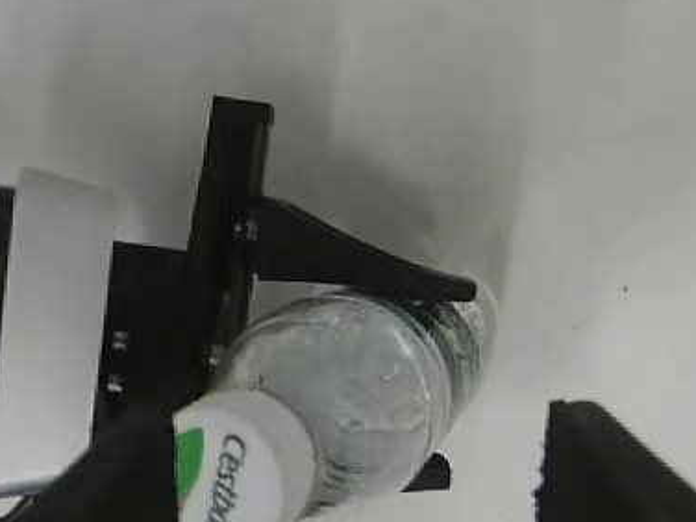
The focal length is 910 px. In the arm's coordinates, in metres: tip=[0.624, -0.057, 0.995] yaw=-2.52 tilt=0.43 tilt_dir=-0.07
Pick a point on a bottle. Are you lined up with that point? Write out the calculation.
Bottle: pixel (341, 389)
Where the gripper would land: (554, 262)
Gap right in the image ≈ -0.038 m
Gap up in the image ≈ -0.019 m
Image right, in the arm's axes = (cos(yaw), sin(yaw)) = (cos(-2.52), sin(-2.52)) = (-0.813, -0.582)
Image up, in the arm's axes = (-sin(yaw), cos(yaw)) = (0.582, -0.813)
Move = gap right × image right + gap up × image up = -0.038 × (-0.813, -0.582) + (-0.019) × (0.582, -0.813) = (0.020, 0.038) m
New position = tip + move = (0.624, -0.057) + (0.020, 0.038) = (0.644, -0.019) m
Length of the move = √(0.020² + 0.038²) = 0.043 m
Lined up (within 0.02 m)? 0.043 ≥ 0.02, so no
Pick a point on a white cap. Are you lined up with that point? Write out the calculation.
White cap: pixel (243, 445)
Where the gripper would land: (554, 262)
Gap right in the image ≈ -0.037 m
Gap up in the image ≈ -0.013 m
Image right, in the arm's axes = (cos(yaw), sin(yaw)) = (cos(-2.52), sin(-2.52)) = (-0.813, -0.582)
Image up, in the arm's axes = (-sin(yaw), cos(yaw)) = (0.582, -0.813)
Move = gap right × image right + gap up × image up = -0.037 × (-0.813, -0.582) + (-0.013) × (0.582, -0.813) = (0.023, 0.032) m
New position = tip + move = (0.624, -0.057) + (0.023, 0.032) = (0.647, -0.025) m
Length of the move = √(0.023² + 0.032²) = 0.039 m
Lined up (within 0.02 m)? 0.039 ≥ 0.02, so no
